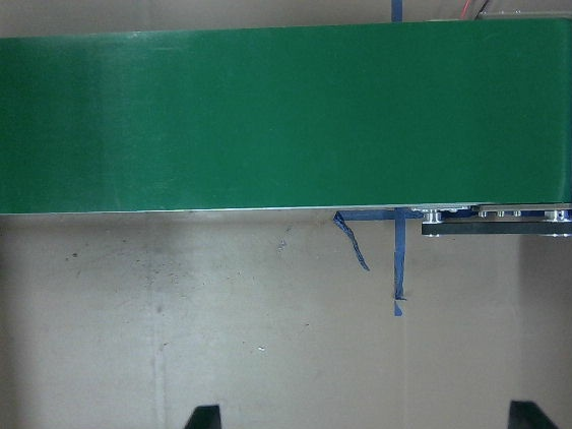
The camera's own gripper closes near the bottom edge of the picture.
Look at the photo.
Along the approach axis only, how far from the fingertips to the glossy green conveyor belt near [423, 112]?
25.0 centimeters.
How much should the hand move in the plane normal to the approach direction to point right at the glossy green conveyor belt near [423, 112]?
Right by 6.7 centimeters, up by 14.0 centimeters.
